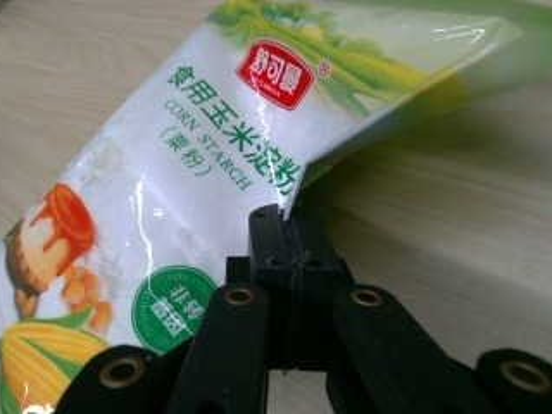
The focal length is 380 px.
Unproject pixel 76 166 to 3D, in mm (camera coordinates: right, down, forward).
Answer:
(-72, -15, 129)

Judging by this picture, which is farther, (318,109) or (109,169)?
(109,169)

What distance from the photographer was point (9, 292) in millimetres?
113

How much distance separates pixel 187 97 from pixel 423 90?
0.246ft

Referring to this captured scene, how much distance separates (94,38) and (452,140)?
0.239m

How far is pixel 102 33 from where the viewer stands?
24.8cm

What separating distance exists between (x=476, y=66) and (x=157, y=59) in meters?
0.181

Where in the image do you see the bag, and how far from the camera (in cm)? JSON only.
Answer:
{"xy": [180, 214], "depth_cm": 10.8}

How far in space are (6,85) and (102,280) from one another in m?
0.262

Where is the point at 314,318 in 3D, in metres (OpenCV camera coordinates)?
(0.008, 0.023, 0.077)

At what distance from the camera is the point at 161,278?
98mm

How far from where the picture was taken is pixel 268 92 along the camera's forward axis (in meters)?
0.112

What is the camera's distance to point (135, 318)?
0.311 ft

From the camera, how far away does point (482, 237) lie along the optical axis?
120mm

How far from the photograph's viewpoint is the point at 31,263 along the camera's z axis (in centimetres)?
11.3

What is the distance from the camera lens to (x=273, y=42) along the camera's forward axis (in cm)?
11.4

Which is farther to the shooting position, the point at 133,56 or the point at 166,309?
the point at 133,56

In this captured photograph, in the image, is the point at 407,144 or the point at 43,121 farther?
the point at 43,121
